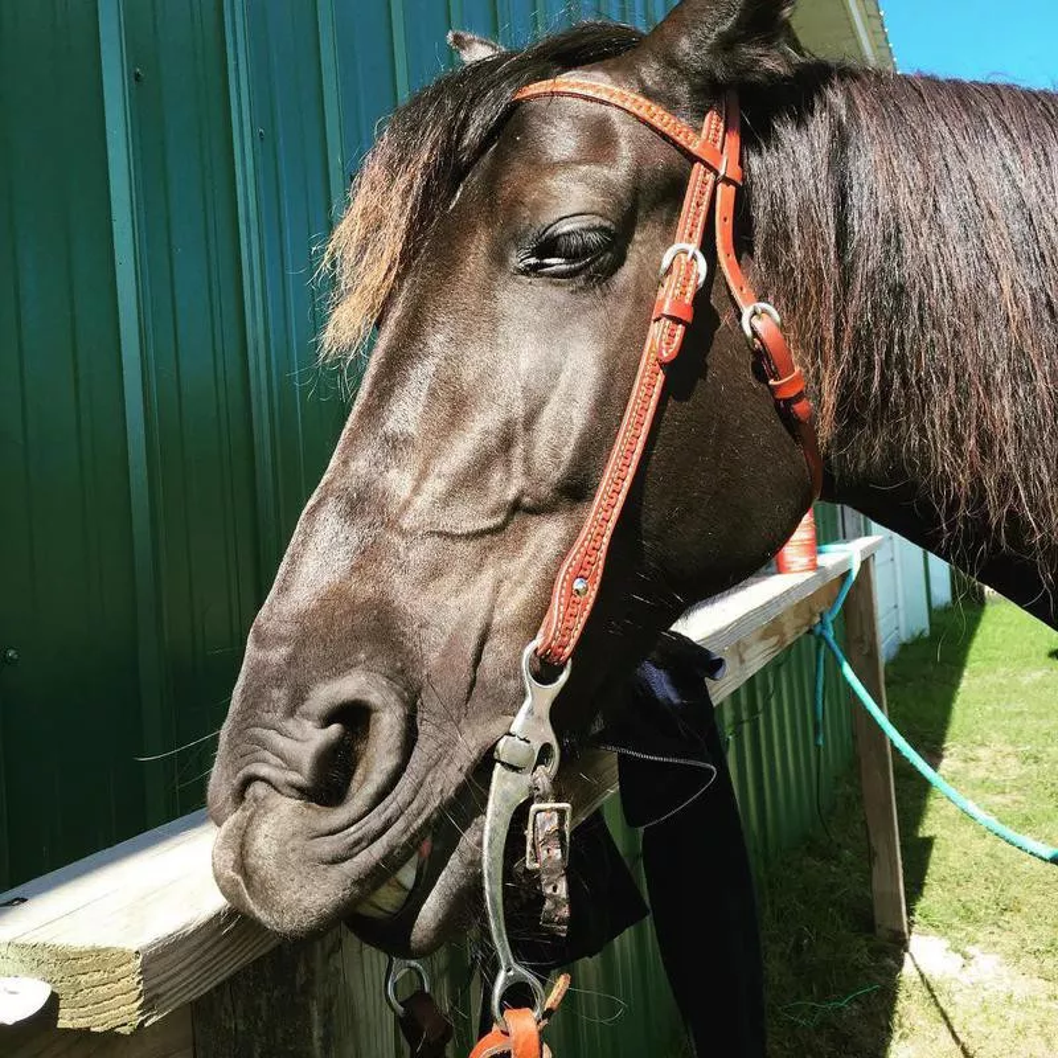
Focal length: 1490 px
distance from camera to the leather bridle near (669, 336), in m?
0.796 meters
